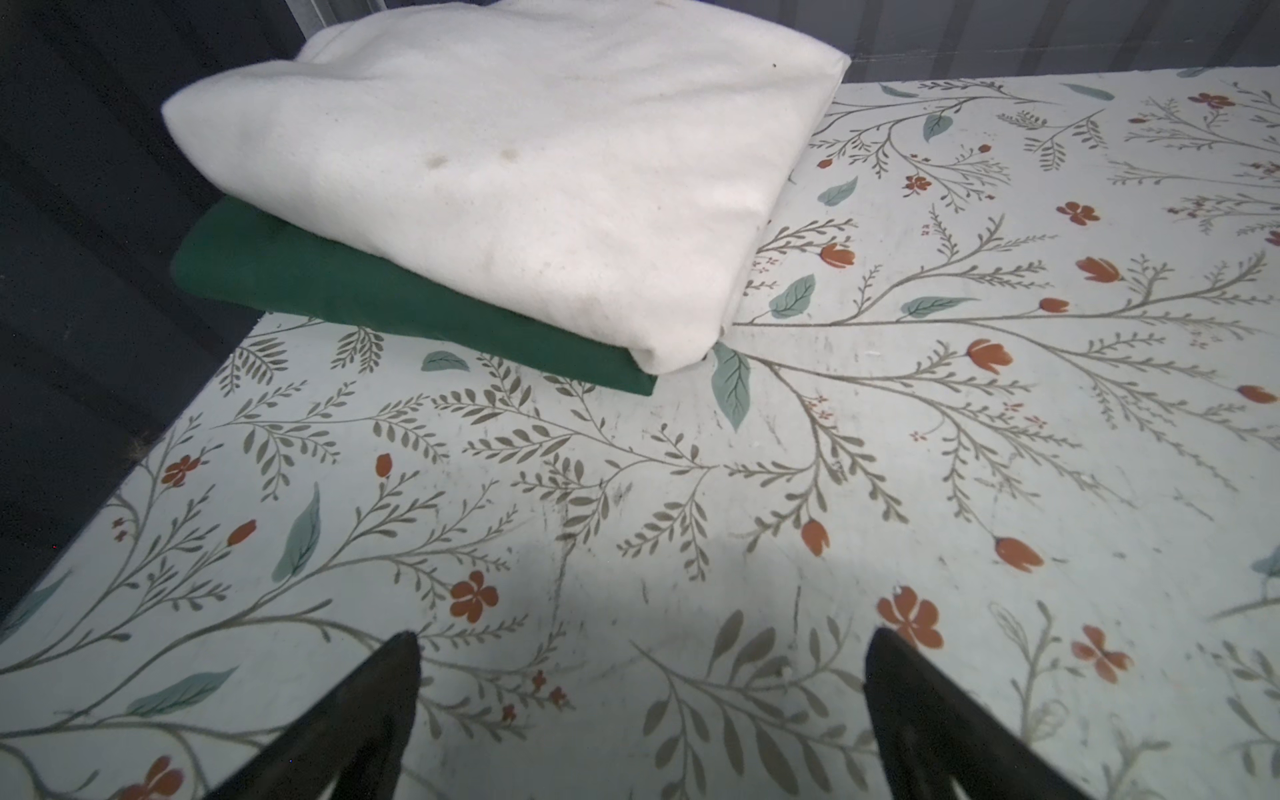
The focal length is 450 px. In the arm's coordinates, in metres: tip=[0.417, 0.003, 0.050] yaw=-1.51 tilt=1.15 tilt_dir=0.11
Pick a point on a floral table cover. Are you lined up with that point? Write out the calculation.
Floral table cover: at (967, 445)
Where the gripper would land if lowered straight down: (650, 689)
Offset right in the image ≈ 0.110 m
Offset up in the image ≈ 0.064 m
Image right, in the arm's axes = (cos(yaw), sin(yaw)) = (cos(-1.51), sin(-1.51)) = (0.061, -0.998)
Image up, in the arm's axes = (-sin(yaw), cos(yaw)) = (0.998, 0.061)
Move = offset right · image right + offset up · image up = 0.110 · (0.061, -0.998) + 0.064 · (0.998, 0.061) = (0.071, -0.106) m
Goal = tip + move = (0.417, 0.003) + (0.071, -0.106) = (0.488, -0.103) m
Length of the move = √(0.071² + (-0.106)²) = 0.128 m
Lined up (within 0.02 m)? 0.128 ≥ 0.02, so no
